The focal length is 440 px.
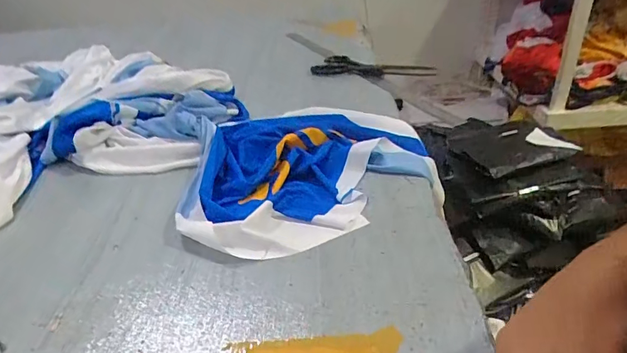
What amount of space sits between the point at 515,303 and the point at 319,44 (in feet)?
2.484

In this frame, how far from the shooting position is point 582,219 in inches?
41.15

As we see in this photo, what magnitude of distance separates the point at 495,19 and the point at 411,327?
1437 millimetres

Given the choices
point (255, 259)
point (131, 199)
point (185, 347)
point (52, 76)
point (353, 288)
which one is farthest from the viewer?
point (52, 76)

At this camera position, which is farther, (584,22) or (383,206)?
(584,22)

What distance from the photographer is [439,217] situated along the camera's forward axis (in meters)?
0.485

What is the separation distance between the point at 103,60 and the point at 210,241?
84.9 cm

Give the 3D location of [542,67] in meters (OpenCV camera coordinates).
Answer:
(0.718, -0.344, 1.367)

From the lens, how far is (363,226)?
1.563 ft

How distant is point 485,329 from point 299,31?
0.876 metres

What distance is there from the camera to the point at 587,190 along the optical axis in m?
1.044

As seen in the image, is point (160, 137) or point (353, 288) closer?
point (353, 288)

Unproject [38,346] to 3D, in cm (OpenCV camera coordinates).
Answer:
(-24.0, 14.8, 38.0)

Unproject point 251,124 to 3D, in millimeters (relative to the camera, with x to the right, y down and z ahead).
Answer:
(-90, -75, 637)

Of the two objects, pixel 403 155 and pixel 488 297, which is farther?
pixel 488 297

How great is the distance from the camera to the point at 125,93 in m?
0.757

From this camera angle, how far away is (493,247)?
40.27 inches

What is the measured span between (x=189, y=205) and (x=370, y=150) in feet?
0.806

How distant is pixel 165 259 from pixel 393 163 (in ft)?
0.983

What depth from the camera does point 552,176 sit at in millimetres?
1007

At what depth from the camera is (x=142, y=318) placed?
401mm

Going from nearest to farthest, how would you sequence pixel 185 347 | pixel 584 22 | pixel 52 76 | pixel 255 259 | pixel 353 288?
pixel 185 347, pixel 353 288, pixel 255 259, pixel 52 76, pixel 584 22

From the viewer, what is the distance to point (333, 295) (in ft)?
1.322
